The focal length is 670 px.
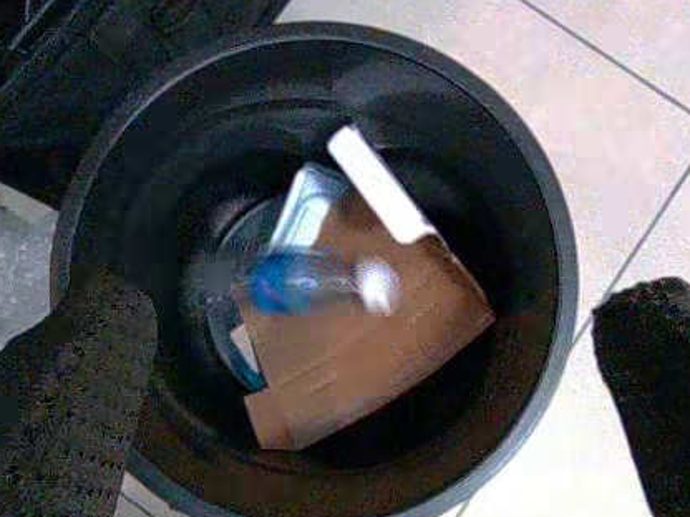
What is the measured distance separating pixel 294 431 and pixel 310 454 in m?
0.02

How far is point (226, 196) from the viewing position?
20.81 inches

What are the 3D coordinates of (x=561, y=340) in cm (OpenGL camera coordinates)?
(10.5, -4.0, -32.6)

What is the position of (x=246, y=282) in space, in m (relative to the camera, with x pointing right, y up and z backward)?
(-0.076, -0.019, -0.517)

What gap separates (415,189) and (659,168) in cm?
28.4

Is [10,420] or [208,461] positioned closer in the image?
[10,420]

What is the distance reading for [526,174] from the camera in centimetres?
34.3

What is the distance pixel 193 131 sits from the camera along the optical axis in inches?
15.18

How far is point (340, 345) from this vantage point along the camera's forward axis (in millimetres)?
496

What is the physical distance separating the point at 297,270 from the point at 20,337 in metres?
0.41

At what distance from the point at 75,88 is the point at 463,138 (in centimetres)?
22.4

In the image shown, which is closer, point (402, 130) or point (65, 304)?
point (65, 304)

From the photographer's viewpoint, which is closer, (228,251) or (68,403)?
(68,403)

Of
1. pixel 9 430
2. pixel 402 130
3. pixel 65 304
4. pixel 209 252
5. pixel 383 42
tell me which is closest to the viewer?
pixel 9 430

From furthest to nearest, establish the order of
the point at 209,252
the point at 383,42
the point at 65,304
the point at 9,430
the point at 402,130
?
1. the point at 209,252
2. the point at 402,130
3. the point at 383,42
4. the point at 65,304
5. the point at 9,430

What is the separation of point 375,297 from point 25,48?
275 millimetres

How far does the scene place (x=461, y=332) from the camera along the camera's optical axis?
46.8 centimetres

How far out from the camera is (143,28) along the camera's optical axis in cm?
39.4

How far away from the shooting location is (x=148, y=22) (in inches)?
15.57

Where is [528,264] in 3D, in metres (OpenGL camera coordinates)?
(0.102, -0.003, -0.374)

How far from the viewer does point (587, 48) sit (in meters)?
0.63

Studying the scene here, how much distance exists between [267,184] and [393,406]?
8.13 inches

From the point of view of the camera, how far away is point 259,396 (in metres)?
0.49
